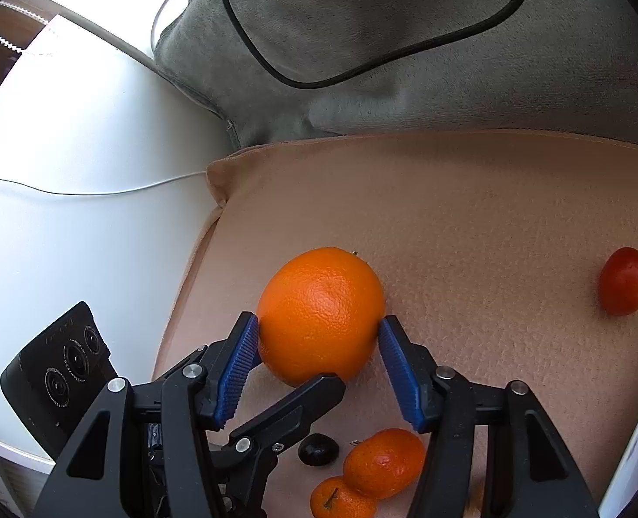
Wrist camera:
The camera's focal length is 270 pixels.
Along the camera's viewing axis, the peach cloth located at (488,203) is 5 in out.
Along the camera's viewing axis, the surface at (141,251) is 11 in out.
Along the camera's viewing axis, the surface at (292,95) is 8 in out.
